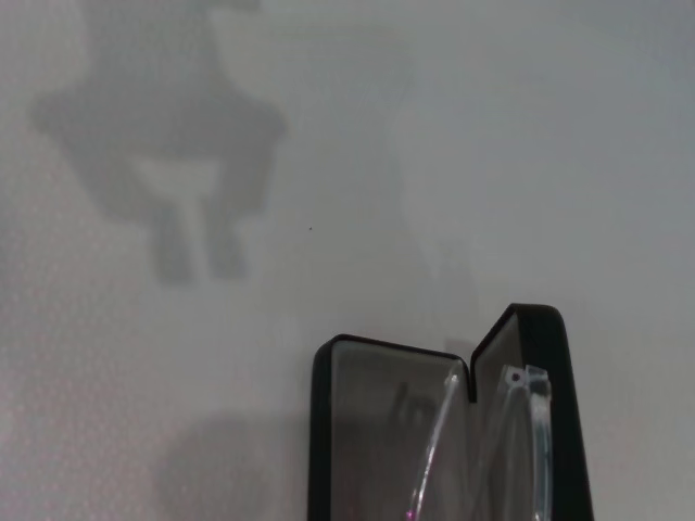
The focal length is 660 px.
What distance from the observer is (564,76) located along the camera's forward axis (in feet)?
1.341

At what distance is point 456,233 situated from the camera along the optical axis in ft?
1.018

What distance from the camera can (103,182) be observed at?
0.238m

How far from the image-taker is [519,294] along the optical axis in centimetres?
31.3

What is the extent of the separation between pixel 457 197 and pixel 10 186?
19.3 centimetres

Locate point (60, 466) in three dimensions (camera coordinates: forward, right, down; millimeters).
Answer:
(197, -87, 60)

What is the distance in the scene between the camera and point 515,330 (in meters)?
0.207

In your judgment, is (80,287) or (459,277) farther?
(459,277)

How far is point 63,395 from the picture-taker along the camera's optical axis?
20.4cm

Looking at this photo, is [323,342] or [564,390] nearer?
[564,390]

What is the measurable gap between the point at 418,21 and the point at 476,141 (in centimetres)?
7.8

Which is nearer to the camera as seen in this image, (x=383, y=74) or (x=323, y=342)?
(x=323, y=342)

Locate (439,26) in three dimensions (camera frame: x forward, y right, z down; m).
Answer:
(0.372, 0.047, -0.133)

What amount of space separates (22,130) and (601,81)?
0.342 meters

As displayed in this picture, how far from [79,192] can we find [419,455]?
15.3cm

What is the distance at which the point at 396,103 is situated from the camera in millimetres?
329

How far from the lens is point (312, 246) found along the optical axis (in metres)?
0.269

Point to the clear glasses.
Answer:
(529, 382)
